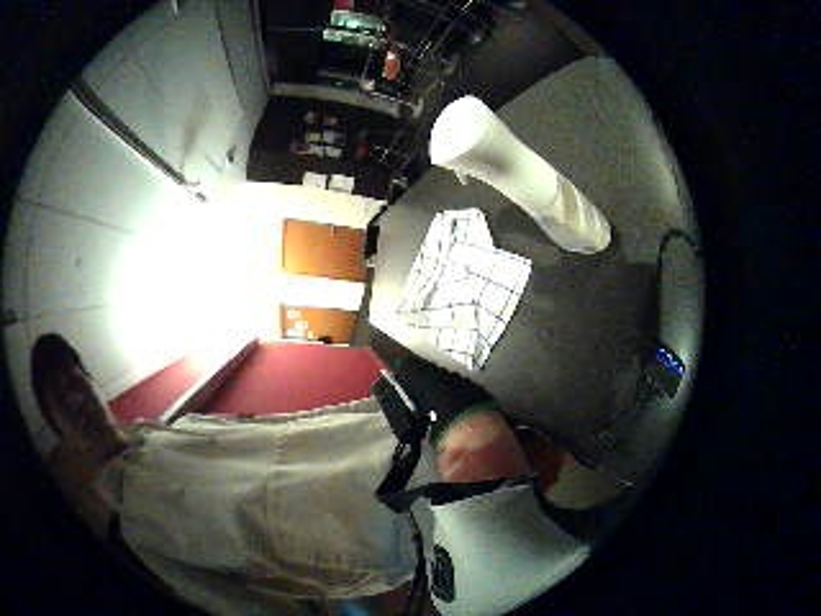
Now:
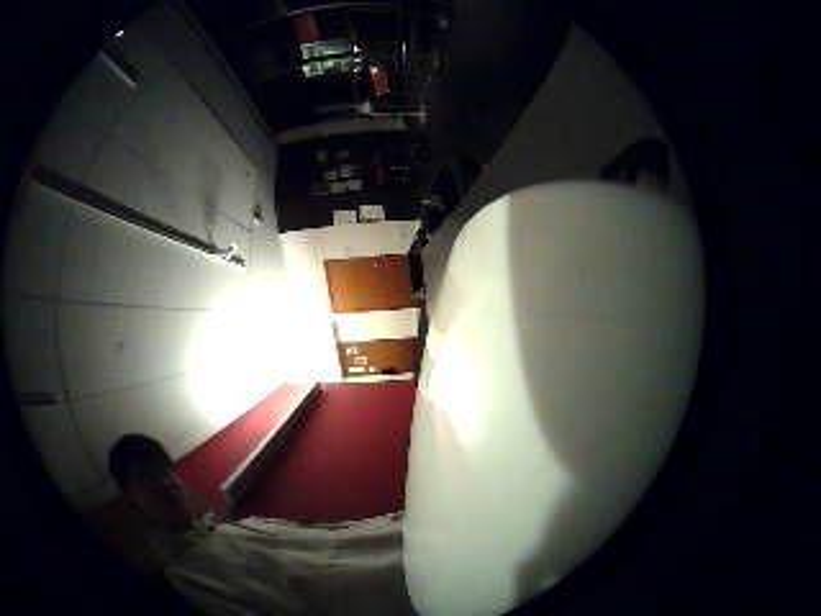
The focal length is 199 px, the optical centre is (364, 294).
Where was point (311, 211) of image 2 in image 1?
[284, 167]
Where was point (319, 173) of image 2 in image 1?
[301, 132]
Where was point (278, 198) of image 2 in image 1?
[254, 146]
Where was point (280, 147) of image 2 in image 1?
[271, 97]
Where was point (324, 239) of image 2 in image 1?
[288, 197]
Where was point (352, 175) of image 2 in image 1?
[333, 143]
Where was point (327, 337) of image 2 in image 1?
[271, 295]
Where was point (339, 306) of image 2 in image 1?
[289, 267]
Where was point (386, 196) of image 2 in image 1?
[359, 171]
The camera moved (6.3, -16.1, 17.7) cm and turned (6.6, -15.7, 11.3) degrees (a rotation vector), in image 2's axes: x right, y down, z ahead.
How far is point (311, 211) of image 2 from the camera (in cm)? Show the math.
Match in image 1: (284, 167)
Lens distortion: too large to triangulate
Depth ≈ 400.9 cm
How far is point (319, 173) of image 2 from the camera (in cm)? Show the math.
Match in image 1: (301, 132)
Lens distortion: too large to triangulate
Depth ≈ 397.7 cm
